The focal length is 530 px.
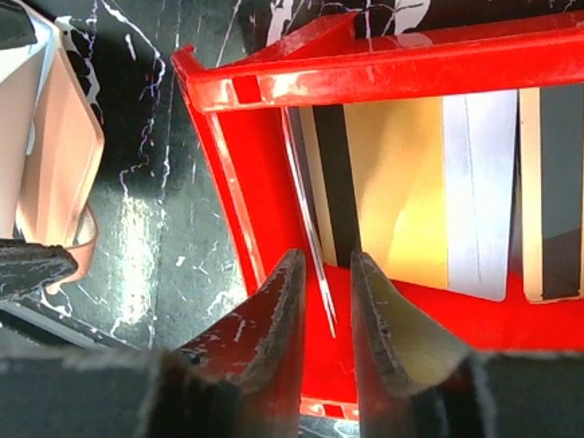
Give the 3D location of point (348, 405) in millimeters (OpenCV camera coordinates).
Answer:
(19, 62, 176)

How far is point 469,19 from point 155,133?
15.0cm

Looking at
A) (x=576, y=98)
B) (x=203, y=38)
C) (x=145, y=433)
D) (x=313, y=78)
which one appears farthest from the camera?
(x=203, y=38)

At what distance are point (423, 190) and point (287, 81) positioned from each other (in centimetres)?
7.6

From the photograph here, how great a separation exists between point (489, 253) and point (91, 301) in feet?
0.84

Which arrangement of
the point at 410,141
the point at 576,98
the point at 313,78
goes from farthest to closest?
the point at 410,141
the point at 576,98
the point at 313,78

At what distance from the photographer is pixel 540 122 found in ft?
0.49

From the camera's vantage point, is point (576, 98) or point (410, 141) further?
point (410, 141)

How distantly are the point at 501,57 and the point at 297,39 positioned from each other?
7.0 centimetres

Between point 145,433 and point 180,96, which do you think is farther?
point 180,96

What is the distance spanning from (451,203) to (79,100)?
148 millimetres

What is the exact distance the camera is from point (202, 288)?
296 mm

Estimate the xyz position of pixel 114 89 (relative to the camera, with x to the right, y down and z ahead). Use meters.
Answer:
(-0.082, -0.060, 0.247)

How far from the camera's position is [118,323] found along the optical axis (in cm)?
34.3

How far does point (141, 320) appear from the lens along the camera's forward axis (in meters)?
0.33

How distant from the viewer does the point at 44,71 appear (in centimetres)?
23.9

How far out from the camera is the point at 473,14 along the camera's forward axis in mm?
170

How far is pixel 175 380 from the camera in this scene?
0.04m

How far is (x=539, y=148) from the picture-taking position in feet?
0.50

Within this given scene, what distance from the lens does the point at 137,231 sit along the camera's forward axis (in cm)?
29.2

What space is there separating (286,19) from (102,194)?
0.15 metres

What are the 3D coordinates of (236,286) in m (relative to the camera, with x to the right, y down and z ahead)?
(-0.029, 0.036, 0.284)
